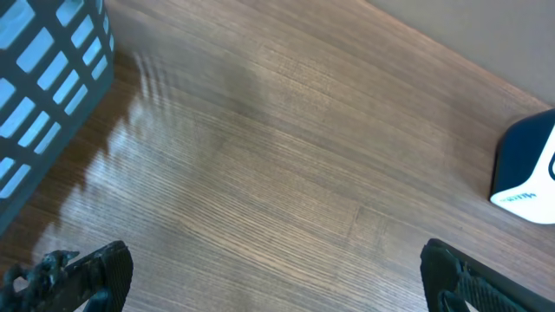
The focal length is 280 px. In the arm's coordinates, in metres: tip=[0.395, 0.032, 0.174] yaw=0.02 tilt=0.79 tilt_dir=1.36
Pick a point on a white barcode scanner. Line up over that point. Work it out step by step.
White barcode scanner: at (523, 182)
Spot straight below the gripper: (232, 249)
Error right in the picture ≈ 0.313 m
Error up in the picture ≈ 0.072 m
Picture right, in the arm's axes = (cos(yaw), sin(yaw)) = (cos(0.02), sin(0.02)) = (1.000, 0.020)
Picture up, in the arm's axes = (-sin(yaw), cos(yaw)) = (-0.020, 1.000)
Move = error right * picture right + error up * picture up = 0.313 * (1.000, 0.020) + 0.072 * (-0.020, 1.000) = (0.312, 0.078) m
New position = tip + move = (0.395, 0.032) + (0.312, 0.078) = (0.707, 0.110) m
Length of the move = sqrt(0.312^2 + 0.078^2) = 0.322 m
Lined up before moving (within 0.02 m)? 0.322 >= 0.02, so no
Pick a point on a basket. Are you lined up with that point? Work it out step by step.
Basket: at (56, 37)
Spot straight below the gripper: (232, 249)
Error right in the picture ≈ -0.126 m
Error up in the picture ≈ 0.126 m
Picture right, in the arm's axes = (cos(yaw), sin(yaw)) = (cos(0.02), sin(0.02)) = (1.000, 0.020)
Picture up, in the arm's axes = (-sin(yaw), cos(yaw)) = (-0.020, 1.000)
Move = error right * picture right + error up * picture up = -0.126 * (1.000, 0.020) + 0.126 * (-0.020, 1.000) = (-0.129, 0.123) m
New position = tip + move = (0.395, 0.032) + (-0.129, 0.123) = (0.266, 0.155) m
Length of the move = sqrt((-0.129)^2 + 0.123^2) = 0.178 m
Lined up (within 0.02 m)? 0.178 >= 0.02, so no
